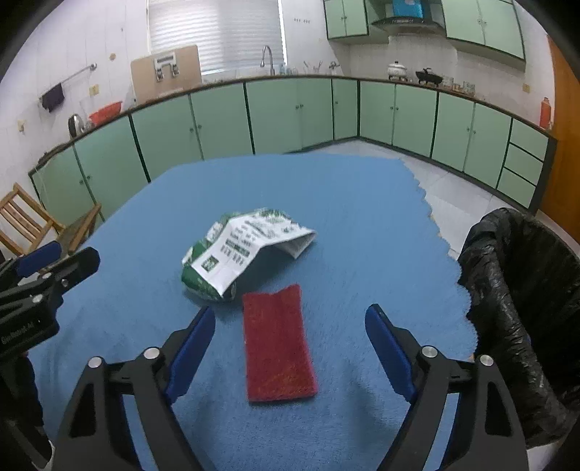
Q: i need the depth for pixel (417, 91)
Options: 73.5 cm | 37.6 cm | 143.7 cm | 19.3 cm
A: 143.7 cm
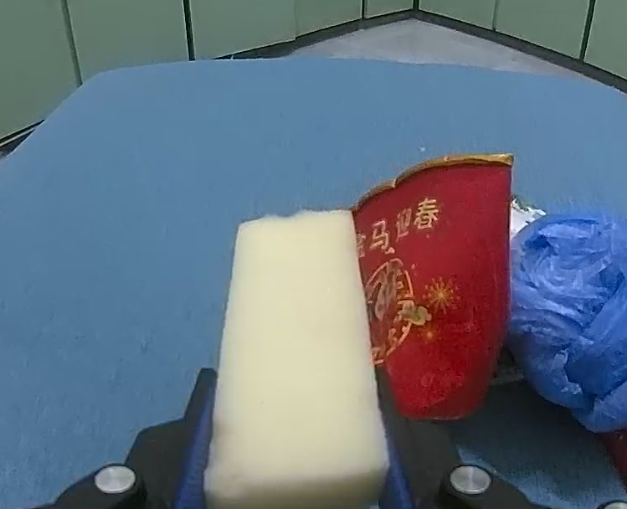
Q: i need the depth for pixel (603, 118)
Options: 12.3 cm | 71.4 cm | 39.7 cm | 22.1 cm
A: 39.7 cm
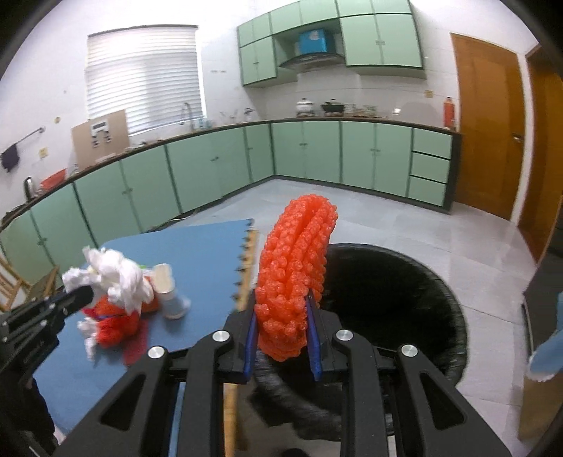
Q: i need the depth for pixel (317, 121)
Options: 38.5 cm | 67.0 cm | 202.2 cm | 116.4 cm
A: 202.2 cm
